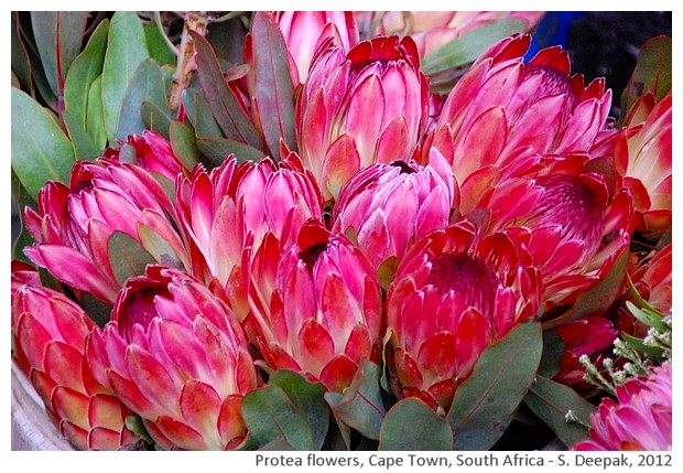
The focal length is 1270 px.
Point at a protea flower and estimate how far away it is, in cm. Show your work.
Pixel: (455, 308)
Edges: (396, 394), (506, 233)
Size in pixels = √((506 - 396)² + (394 - 233)²) = 195 px
True size ≈ 10.9 cm
Depth = focal length · true size / size in pixels = 1270 · 10.9 / 195 = 71.0 cm
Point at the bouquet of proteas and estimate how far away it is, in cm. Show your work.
Pixel: (336, 233)
Edges: (17, 200), (667, 266)
Size in pixels = √((667 - 17)² + (266 - 200)²) = 653 px
True size ≈ 39.0 cm
Depth = focal length · true size / size in pixels = 1270 · 39.0 / 653 = 75.8 cm
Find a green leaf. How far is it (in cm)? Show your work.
Pixel: (273, 84)
Edges: (263, 12), (279, 154)
Size in pixels = √((279 - 263)² + (154 - 12)²) = 143 px
True size ≈ 9.5 cm
Depth = focal length · true size / size in pixels = 1270 · 9.5 / 143 = 84.4 cm
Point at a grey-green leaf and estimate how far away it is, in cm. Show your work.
Pixel: (38, 144)
Edges: (20, 90), (49, 180)
Size in pixels = √((49 - 20)² + (180 - 90)²) = 95 px
True size ≈ 6.4 cm
Depth = focal length · true size / size in pixels = 1270 · 6.4 / 95 = 85.6 cm
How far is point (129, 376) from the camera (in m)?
0.726
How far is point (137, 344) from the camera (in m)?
0.717
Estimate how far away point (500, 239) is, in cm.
71.4
